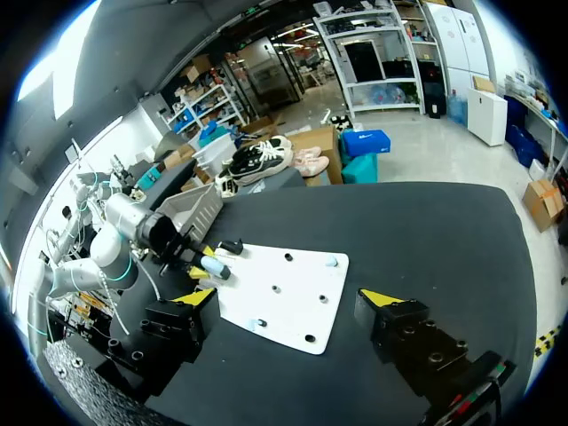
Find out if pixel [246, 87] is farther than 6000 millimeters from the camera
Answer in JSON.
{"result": false}
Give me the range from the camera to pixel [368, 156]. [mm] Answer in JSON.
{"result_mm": 1162}
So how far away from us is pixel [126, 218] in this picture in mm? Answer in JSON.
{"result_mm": 311}
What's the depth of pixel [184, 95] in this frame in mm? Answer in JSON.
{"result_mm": 2899}
